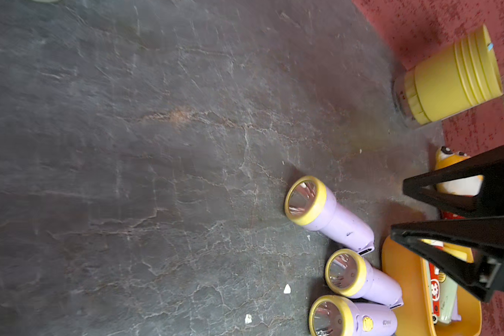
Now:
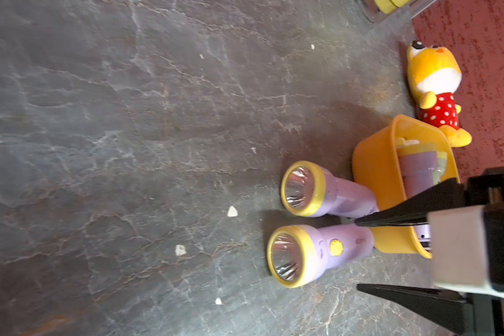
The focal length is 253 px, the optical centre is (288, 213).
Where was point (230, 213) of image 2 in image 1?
[285, 290]
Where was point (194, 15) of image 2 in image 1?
[282, 132]
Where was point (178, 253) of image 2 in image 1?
[247, 321]
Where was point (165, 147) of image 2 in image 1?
[250, 234]
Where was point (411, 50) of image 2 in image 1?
[440, 153]
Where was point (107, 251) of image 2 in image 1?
[203, 314]
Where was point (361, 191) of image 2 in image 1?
[389, 281]
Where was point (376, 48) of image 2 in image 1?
[410, 149]
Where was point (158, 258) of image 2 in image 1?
[233, 324]
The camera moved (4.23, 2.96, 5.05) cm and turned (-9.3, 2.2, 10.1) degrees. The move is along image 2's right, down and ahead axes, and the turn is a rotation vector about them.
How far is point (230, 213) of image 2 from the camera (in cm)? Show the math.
Match in image 1: (285, 290)
Lens distortion: small, but non-square pixels can throw off triangulation
Estimated depth ≈ 19.8 cm
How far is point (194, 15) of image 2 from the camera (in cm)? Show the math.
Match in image 1: (282, 132)
Lens distortion: small, but non-square pixels can throw off triangulation
Estimated depth ≈ 20.6 cm
